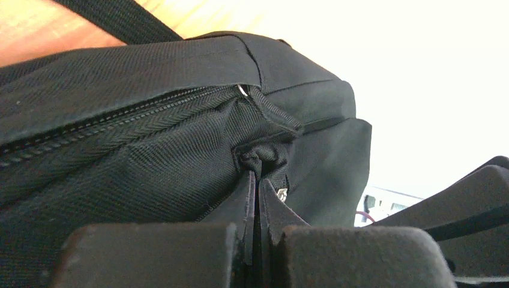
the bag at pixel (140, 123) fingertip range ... 7.4 cm
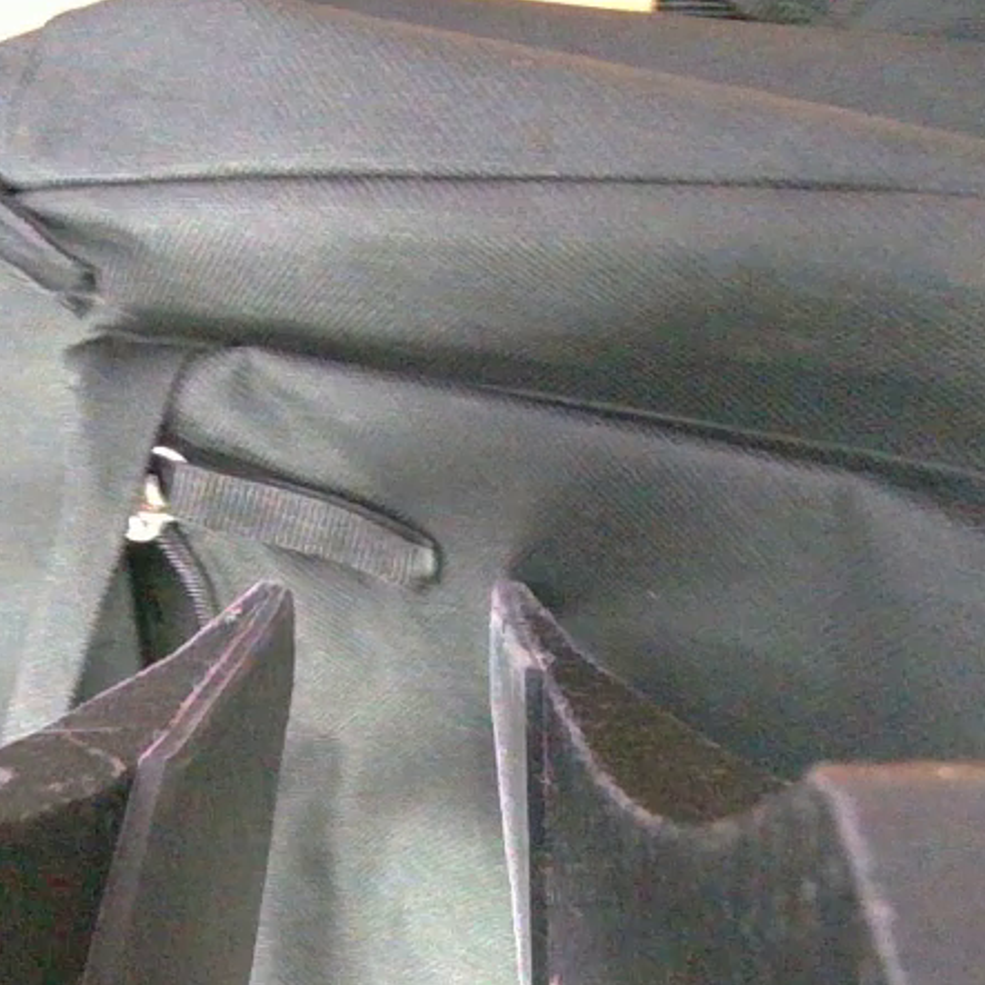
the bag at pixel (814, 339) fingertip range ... 7.2 cm
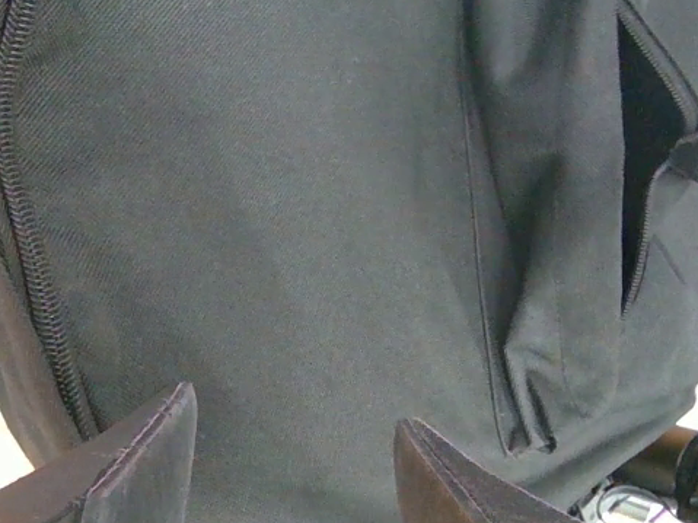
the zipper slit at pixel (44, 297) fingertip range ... 6.7 cm
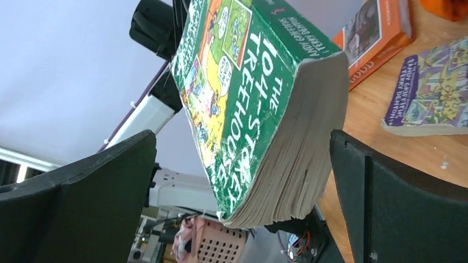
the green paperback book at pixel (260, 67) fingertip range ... 3.7 cm
